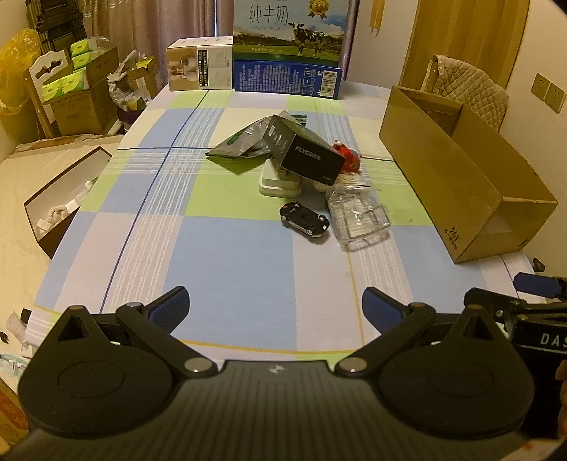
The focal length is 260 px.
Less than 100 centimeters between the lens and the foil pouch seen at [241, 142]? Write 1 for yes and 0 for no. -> 1
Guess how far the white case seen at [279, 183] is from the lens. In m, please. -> 0.375
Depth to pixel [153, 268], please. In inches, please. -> 11.5
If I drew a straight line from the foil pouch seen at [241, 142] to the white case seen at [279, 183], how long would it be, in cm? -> 10.7
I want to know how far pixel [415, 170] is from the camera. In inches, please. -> 16.2
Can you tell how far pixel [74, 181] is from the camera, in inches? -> 27.2
